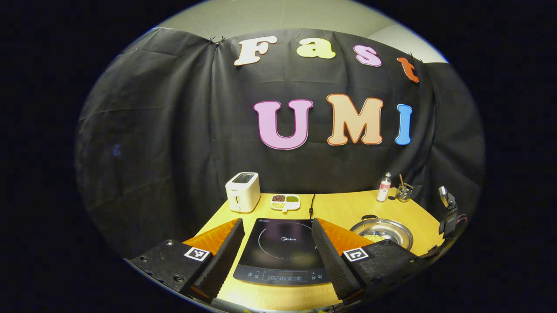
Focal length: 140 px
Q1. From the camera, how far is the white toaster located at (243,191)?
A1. 571 millimetres

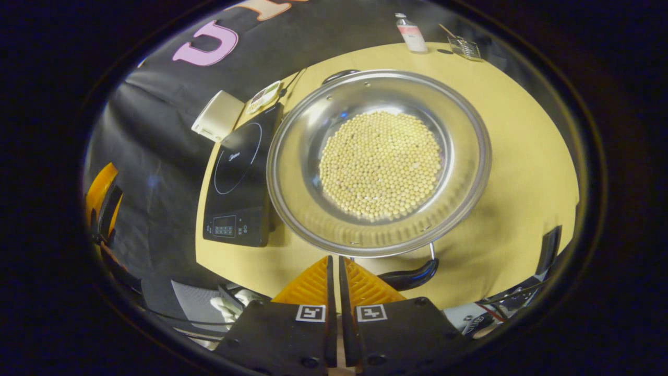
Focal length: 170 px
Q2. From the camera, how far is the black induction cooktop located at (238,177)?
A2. 311 millimetres

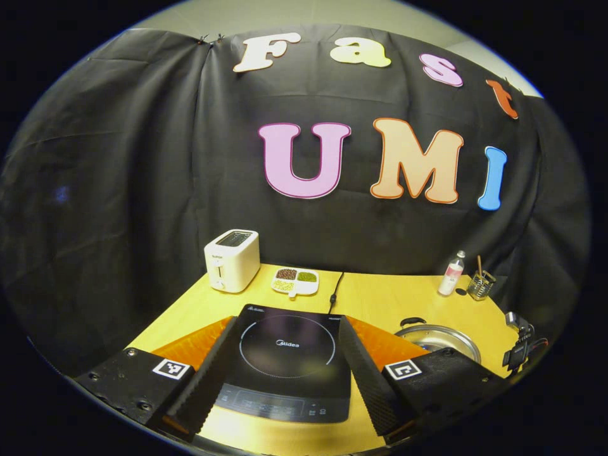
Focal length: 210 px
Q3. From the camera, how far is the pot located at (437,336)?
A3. 335 millimetres

